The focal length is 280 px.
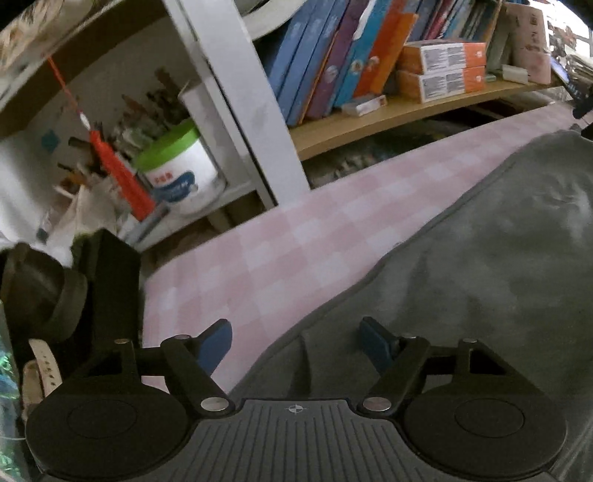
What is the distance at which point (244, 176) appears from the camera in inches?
13.27

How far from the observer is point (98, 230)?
279mm

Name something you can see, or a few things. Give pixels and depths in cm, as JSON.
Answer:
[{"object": "pink checked cloth", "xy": [297, 237], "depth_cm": 25.7}]

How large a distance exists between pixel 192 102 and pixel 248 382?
28.2 centimetres

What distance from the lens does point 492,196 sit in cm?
19.9

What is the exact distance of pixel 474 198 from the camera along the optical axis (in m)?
0.204

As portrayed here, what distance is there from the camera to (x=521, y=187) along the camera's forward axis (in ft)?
0.636

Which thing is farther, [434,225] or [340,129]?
[340,129]

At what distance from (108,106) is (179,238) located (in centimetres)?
32.8

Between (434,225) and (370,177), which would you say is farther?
(370,177)

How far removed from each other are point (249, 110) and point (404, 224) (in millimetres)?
171

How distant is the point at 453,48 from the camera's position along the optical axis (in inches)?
9.65

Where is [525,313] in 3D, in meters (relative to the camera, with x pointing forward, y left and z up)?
(0.129, -0.146, -0.036)

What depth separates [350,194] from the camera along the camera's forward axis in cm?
27.4

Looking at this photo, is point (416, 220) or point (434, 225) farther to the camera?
point (416, 220)

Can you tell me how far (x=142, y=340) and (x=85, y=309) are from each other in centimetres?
6.6

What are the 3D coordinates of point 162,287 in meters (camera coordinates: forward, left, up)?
(0.272, 0.145, -0.034)

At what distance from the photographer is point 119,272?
0.267 metres
